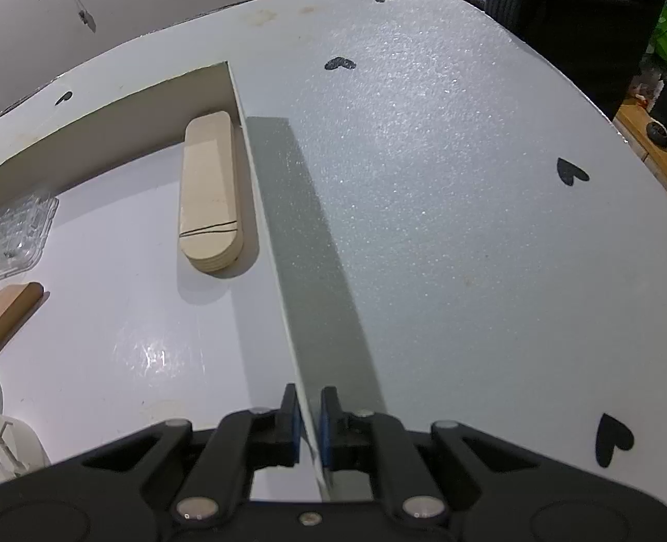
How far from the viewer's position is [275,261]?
20.5 centimetres

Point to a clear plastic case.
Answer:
(20, 236)

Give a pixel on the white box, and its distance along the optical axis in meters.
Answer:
[249,314], 0.190 meters

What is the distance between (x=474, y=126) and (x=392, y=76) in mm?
87

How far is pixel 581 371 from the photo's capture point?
0.523 feet

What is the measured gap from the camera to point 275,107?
28.0 centimetres

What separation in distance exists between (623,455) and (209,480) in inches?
7.51

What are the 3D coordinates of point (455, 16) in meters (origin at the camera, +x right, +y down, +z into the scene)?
(0.143, -0.297, 0.361)

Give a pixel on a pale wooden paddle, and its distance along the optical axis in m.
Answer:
[209,199], 0.212 m

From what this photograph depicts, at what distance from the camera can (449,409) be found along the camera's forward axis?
0.158 metres

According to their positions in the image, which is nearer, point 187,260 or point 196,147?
point 187,260

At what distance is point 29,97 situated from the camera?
0.407m

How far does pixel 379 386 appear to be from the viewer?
167mm

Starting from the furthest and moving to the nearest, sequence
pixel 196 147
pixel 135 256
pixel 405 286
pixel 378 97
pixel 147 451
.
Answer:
pixel 378 97
pixel 196 147
pixel 135 256
pixel 405 286
pixel 147 451

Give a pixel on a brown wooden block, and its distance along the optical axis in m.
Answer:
(2, 321), 0.188 m

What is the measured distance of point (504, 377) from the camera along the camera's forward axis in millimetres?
163

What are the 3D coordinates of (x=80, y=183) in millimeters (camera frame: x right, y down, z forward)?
(-206, -77, 263)

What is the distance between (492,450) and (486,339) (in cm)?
11.2

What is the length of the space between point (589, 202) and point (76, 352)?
333 mm

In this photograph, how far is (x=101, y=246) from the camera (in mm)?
224

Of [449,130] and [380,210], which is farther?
[449,130]
